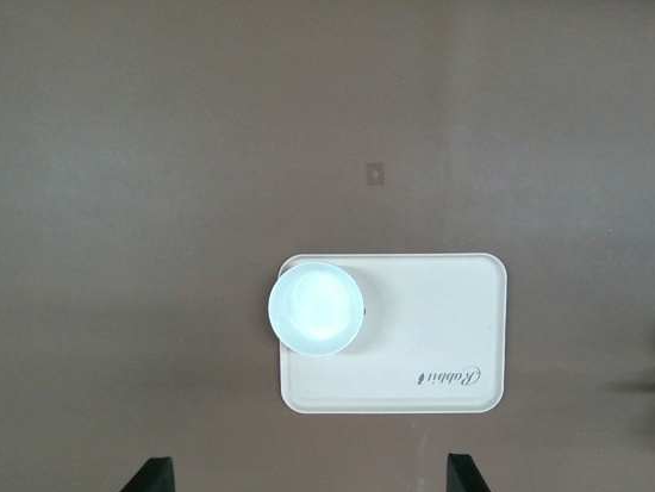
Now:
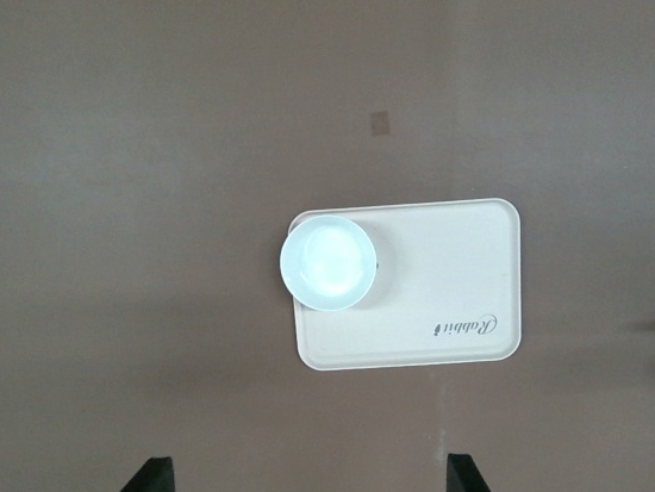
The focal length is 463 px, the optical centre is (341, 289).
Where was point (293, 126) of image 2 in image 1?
[290, 172]
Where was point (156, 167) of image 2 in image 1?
[152, 202]
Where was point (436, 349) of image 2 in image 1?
[419, 398]
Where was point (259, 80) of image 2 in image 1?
[259, 125]
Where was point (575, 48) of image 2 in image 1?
[566, 115]
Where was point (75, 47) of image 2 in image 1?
[82, 82]
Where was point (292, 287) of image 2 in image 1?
[279, 331]
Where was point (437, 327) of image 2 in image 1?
[421, 375]
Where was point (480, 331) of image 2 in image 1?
[463, 382]
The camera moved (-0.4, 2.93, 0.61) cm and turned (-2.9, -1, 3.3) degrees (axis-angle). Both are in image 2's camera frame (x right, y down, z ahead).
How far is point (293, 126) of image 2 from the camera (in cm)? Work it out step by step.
Match in image 1: (290, 172)
Lens distortion: small
Corrected for the turn = (290, 172) rotated by (2.9, 1, -3.3) degrees = (290, 150)
Disparity in y = 150 - 126 = 24 px
Pixels from centre = 150 - 289 = -139 px
Depth = (focal length · move down - pixels from centre · move ahead) / disparity = (463 · 2.93 - (-139) · 0.61) / 24 = (1356.59 - (-84.79)) / 24 = 1441.38 / 24 = 60.1 cm
